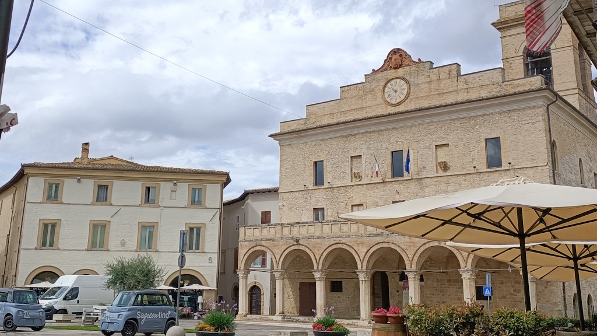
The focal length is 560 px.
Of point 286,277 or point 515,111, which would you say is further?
point 286,277

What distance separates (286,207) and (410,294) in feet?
32.1

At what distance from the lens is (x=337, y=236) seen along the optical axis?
28.6 meters

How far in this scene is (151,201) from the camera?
35.2m

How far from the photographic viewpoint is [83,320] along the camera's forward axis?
22.1 m

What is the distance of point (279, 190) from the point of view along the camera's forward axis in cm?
3359

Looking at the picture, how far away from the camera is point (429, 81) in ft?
96.0

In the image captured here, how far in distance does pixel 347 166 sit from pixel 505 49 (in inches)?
482

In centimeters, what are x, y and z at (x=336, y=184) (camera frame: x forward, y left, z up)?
(3150, -212, -94)

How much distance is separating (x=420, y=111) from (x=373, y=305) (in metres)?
11.1

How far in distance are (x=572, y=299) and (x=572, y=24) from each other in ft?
64.0

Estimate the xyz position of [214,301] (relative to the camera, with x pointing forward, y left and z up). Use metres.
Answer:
(33.91, 5.07, -8.12)

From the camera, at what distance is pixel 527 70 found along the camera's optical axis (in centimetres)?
3328

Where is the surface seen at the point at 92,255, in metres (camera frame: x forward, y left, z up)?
(33.72, 12.43, -5.29)

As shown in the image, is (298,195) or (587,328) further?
(298,195)

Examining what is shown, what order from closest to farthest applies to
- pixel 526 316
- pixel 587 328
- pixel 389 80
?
pixel 526 316
pixel 587 328
pixel 389 80

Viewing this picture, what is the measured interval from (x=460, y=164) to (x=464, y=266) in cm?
523

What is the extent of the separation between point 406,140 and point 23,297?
63.5 feet

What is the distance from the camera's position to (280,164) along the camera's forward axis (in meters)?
34.0

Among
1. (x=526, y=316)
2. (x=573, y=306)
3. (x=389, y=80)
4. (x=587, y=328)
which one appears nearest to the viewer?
(x=526, y=316)

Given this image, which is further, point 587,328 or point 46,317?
point 46,317

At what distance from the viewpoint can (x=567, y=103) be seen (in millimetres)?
27281

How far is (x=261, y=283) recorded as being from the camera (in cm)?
3762
